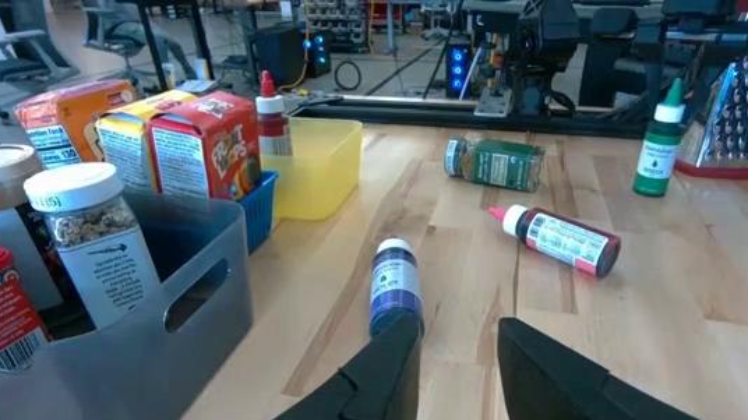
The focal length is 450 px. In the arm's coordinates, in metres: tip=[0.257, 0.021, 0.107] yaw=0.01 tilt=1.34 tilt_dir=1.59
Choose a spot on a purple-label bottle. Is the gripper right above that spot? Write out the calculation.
Purple-label bottle: pixel (394, 288)
Where the gripper would land: below the image
Offset right in the image ≈ -0.028 m
Offset up in the image ≈ 0.158 m
Image right, in the arm's axes = (cos(yaw), sin(yaw)) = (cos(0.01), sin(0.01)) = (1.000, 0.010)
Image up, in the arm's axes = (-sin(yaw), cos(yaw)) = (-0.010, 1.000)
Move = offset right · image right + offset up · image up = -0.028 · (1.000, 0.010) + 0.158 · (-0.010, 1.000) = (-0.030, 0.158) m
Target = tip + move = (0.257, 0.021) + (-0.030, 0.158) = (0.227, 0.179) m
Distance to move = √((-0.030)² + 0.158²) = 0.161 m
Lined up (within 0.02 m)? 0.161 ≥ 0.02, so no
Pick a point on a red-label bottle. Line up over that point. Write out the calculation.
Red-label bottle: pixel (565, 239)
Where the gripper would land: below the image
Offset right in the image ≈ 0.114 m
Offset up in the image ≈ 0.253 m
Image right, in the arm's axes = (cos(yaw), sin(yaw)) = (cos(0.01), sin(0.01)) = (1.000, 0.010)
Image up, in the arm's axes = (-sin(yaw), cos(yaw)) = (-0.010, 1.000)
Move = offset right · image right + offset up · image up = 0.114 · (1.000, 0.010) + 0.253 · (-0.010, 1.000) = (0.111, 0.254) m
Target = tip + move = (0.257, 0.021) + (0.111, 0.254) = (0.368, 0.275) m
Distance to move = √(0.111² + 0.254²) = 0.277 m
Lined up before the move (within 0.02 m)? 0.277 ≥ 0.02, so no
